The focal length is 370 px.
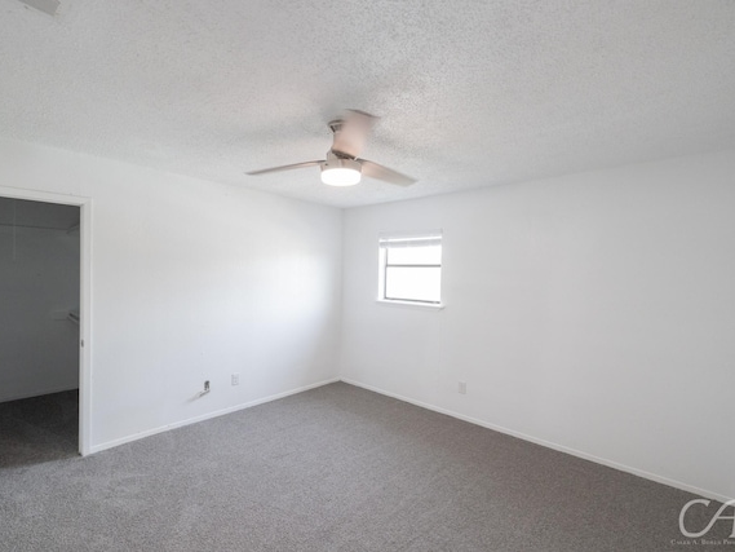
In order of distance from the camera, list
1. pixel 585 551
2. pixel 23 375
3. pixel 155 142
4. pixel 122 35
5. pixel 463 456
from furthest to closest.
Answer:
pixel 23 375 > pixel 463 456 > pixel 155 142 > pixel 585 551 > pixel 122 35

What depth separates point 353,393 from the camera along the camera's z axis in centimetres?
450

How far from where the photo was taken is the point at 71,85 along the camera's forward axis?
68.7 inches

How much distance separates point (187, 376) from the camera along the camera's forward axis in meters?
3.47

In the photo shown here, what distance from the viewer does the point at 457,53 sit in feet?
4.83

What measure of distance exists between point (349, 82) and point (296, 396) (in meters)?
3.56

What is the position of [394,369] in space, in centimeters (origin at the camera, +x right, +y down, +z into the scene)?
(32, 110, 443)

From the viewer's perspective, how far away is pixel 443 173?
3.21 meters

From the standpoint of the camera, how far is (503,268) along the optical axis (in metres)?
3.58

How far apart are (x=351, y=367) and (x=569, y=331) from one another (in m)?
2.65

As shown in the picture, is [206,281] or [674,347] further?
[206,281]

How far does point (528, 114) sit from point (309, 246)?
3009 mm

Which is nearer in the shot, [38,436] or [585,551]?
[585,551]

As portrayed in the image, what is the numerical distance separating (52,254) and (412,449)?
14.7 ft

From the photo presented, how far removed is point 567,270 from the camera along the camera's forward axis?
321cm

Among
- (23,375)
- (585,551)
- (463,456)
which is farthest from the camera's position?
(23,375)

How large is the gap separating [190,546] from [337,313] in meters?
3.20

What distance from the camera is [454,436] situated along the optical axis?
3.44 m

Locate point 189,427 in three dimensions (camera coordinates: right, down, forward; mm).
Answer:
(-1651, 1398, 3403)

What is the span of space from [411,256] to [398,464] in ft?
7.52

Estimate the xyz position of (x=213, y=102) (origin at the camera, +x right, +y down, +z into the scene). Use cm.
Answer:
(-80, -90, 191)

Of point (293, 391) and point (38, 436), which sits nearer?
point (38, 436)

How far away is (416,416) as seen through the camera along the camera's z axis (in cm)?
387
